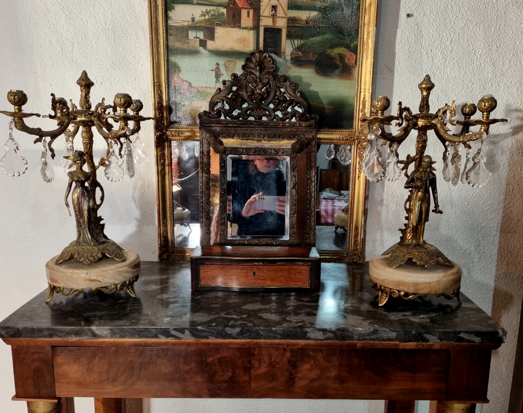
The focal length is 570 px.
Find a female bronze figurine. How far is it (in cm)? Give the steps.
Location: (86, 217)
Edges: (75, 150), (94, 260)
Size in pixels = sqrt((94 - 75)^2 + (260 - 150)^2) = 112 px
True size ≈ 21.5 cm
Distance from the camera = focal length * true size / size in pixels = 570 * 21.5 / 112 = 109.4 cm
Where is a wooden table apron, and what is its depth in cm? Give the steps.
Location: (249, 371)
Edges: (15, 368), (487, 371)
Size in pixels = sqrt((487 - 15)^2 + (371 - 368)^2) = 472 px
True size ≈ 85.7 cm
Distance from the camera = focal length * true size / size in pixels = 570 * 85.7 / 472 = 103.5 cm
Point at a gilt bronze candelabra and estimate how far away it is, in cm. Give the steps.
Location: (424, 163)
Edges: (404, 262), (429, 76)
Size in pixels = sqrt((429 - 404)^2 + (262 - 76)^2) = 188 px
True size ≈ 35.4 cm
Distance from the camera = focal length * true size / size in pixels = 570 * 35.4 / 188 = 107.3 cm
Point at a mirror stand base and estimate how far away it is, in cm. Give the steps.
Location: (256, 269)
Edges: (191, 268), (319, 269)
Size in pixels = sqrt((319 - 191)^2 + (269 - 268)^2) = 128 px
True size ≈ 25.6 cm
Distance from the camera = focal length * true size / size in pixels = 570 * 25.6 / 128 = 114.0 cm
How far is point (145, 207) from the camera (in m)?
1.349
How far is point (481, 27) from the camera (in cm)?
126.7
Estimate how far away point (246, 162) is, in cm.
124.2
